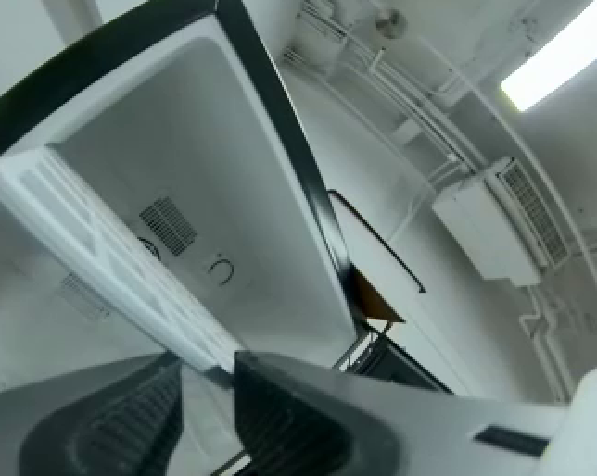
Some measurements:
The camera sees the point at (369,154) at a depth of 2.3 metres.
From where the picture was taken, the point at (306,97) is about 2.2 metres away.
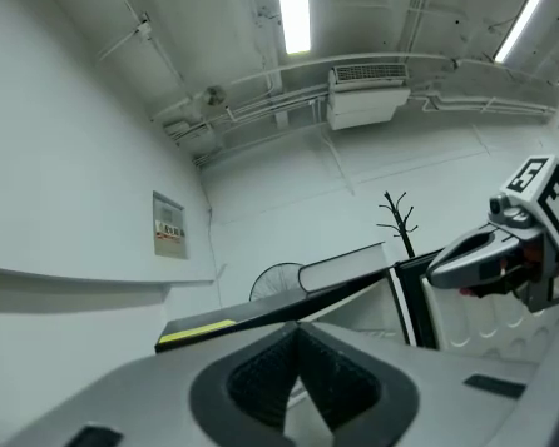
The camera sees the point at (336,200) at a depth of 2.0 metres.
From where the picture was taken, the point at (188,202) is about 1.9 metres away.
